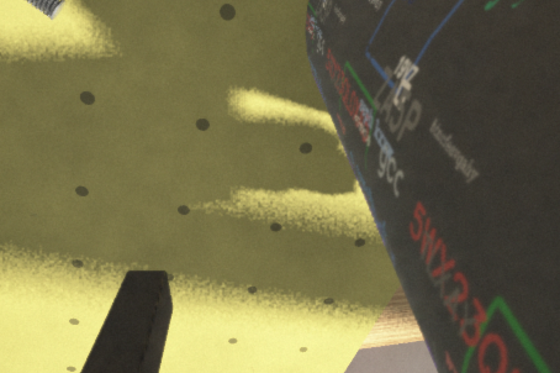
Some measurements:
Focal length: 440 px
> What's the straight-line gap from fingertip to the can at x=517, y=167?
Close to 3.4 inches.
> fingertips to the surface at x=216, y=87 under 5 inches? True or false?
True
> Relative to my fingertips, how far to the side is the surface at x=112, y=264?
Looks like 2.6 inches to the left.
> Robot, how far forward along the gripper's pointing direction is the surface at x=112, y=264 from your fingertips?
1.6 inches or so.
